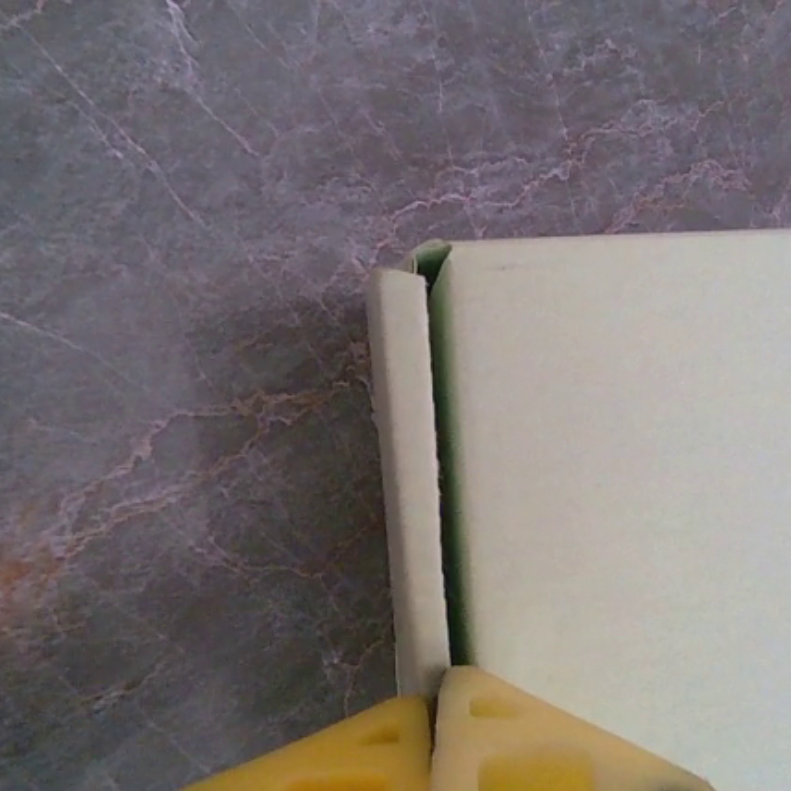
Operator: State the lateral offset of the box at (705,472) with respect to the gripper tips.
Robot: 1.6 in right
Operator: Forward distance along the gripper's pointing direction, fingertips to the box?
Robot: 1.1 in
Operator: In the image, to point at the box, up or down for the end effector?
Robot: up
